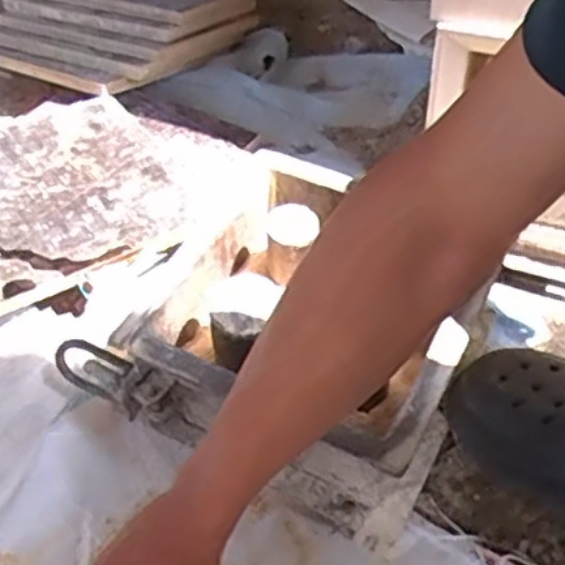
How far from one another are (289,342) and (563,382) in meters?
0.298

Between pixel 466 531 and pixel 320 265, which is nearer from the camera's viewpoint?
pixel 320 265

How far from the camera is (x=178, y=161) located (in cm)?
86.0

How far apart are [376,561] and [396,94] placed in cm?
61.6

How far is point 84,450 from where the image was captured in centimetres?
65.3

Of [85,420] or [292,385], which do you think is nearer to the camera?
[292,385]

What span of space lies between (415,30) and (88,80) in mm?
466

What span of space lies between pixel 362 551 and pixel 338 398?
0.700 ft

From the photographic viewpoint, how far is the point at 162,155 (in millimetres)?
863

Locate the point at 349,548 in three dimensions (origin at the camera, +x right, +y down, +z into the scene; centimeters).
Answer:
(5.0, 19.8, 60.4)

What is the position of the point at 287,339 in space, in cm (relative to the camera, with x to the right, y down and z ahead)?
(0.3, 3.0, 42.0)

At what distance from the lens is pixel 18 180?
2.628ft

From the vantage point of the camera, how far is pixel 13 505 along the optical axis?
24.50 inches

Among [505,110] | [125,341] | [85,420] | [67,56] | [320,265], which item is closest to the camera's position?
[505,110]

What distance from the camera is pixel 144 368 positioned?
0.622 m

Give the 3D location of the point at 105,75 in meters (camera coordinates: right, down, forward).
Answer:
(-0.211, -0.247, 0.946)

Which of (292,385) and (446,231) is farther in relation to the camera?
(292,385)

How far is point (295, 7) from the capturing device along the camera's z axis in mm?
1197

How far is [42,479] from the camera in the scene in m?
0.636

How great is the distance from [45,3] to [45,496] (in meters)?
0.656

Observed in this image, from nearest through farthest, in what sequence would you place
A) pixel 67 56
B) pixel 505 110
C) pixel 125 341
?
pixel 505 110, pixel 125 341, pixel 67 56

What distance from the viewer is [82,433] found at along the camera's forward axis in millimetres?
660

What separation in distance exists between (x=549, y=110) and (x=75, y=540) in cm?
47.6
